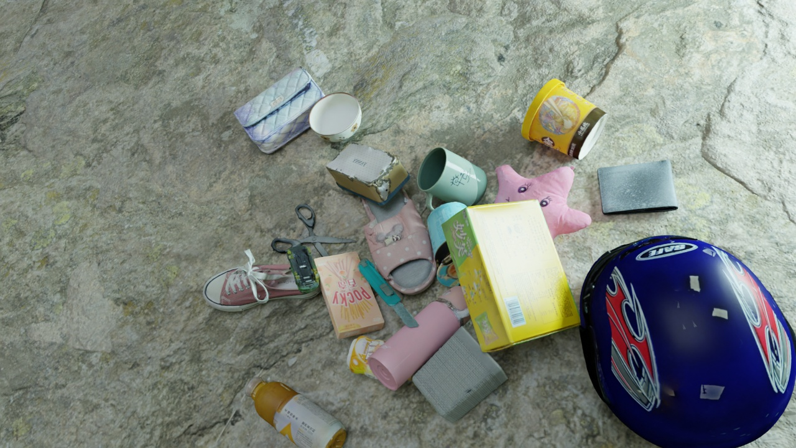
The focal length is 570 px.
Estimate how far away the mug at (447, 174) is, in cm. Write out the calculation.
Edges: (417, 178), (486, 178)
True size across the view ≈ 12.6 cm
Size in the image = 486 - 417 = 69 px
Distance from the camera = focal length × true size / size in the image = 570 × 12.6 / 69 = 104.1 cm
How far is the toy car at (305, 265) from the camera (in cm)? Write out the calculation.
Edges: (295, 245), (311, 292)
True size across the view ≈ 8.8 cm
Size in the image = √((311 - 295)² + (292 - 245)²) = 50 px
Distance from the camera = focal length × true size / size in the image = 570 × 8.8 / 50 = 100.3 cm
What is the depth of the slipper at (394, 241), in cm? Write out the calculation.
Edges: (391, 199), (418, 294)
True size across the view ≈ 18.2 cm
Size in the image = √((418 - 391)² + (294 - 199)²) = 99 px
Distance from the camera = focal length × true size / size in the image = 570 × 18.2 / 99 = 104.8 cm
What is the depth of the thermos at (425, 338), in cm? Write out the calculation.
Edges: (377, 379), (463, 293)
True size across the view ≈ 19.1 cm
Size in the image = √((463 - 377)² + (379 - 293)²) = 122 px
Distance from the camera = focal length × true size / size in the image = 570 × 19.1 / 122 = 89.2 cm
